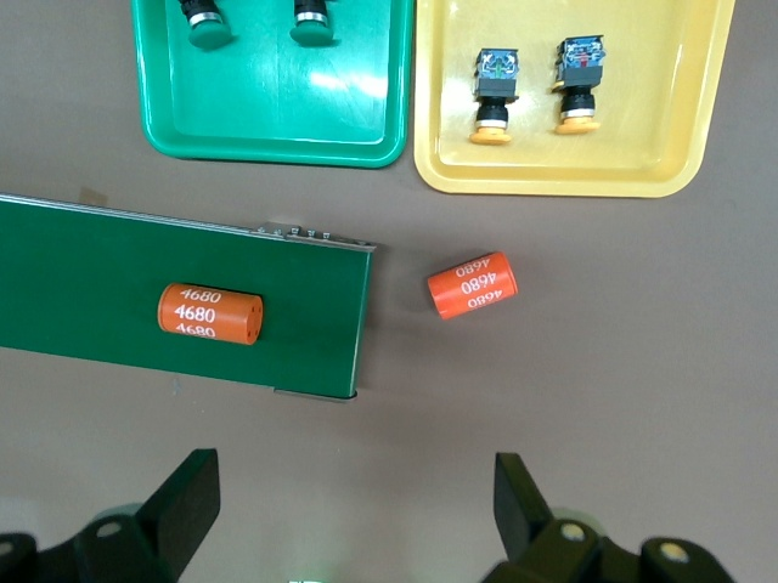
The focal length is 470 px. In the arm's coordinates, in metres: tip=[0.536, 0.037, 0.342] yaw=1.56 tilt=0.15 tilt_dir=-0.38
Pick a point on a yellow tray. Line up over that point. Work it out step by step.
Yellow tray: pixel (571, 169)
Where the gripper would land: (395, 267)
Error right in the picture ~ 0.174 m
Error up in the picture ~ 0.098 m
Picture right, in the arm's axes = (cos(yaw), sin(yaw)) = (cos(1.56), sin(1.56)) = (0.011, 1.000)
Picture up, in the arm's axes = (-sin(yaw), cos(yaw)) = (-1.000, 0.011)
Move = error right * picture right + error up * picture up = 0.174 * (0.011, 1.000) + 0.098 * (-1.000, 0.011) = (-0.096, 0.175) m
Goal = tip + move = (0.536, 0.037) + (-0.096, 0.175) = (0.440, 0.212) m
Distance to move = sqrt((-0.096)**2 + 0.175**2) = 0.200 m
Lined up to begin with (within 0.02 m)? 0.200 >= 0.02, so no
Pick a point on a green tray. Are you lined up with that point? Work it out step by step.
Green tray: pixel (269, 134)
Where the gripper would land: (395, 267)
Error right in the picture ~ -0.123 m
Error up in the picture ~ 0.137 m
Picture right, in the arm's axes = (cos(yaw), sin(yaw)) = (cos(1.56), sin(1.56)) = (0.011, 1.000)
Picture up, in the arm's axes = (-sin(yaw), cos(yaw)) = (-1.000, 0.011)
Move = error right * picture right + error up * picture up = -0.123 * (0.011, 1.000) + 0.137 * (-1.000, 0.011) = (-0.138, -0.121) m
Goal = tip + move = (0.536, 0.037) + (-0.138, -0.121) = (0.398, -0.084) m
Distance to move = sqrt((-0.138)**2 + (-0.121)**2) = 0.184 m
Lined up (within 0.02 m)? 0.184 >= 0.02, so no
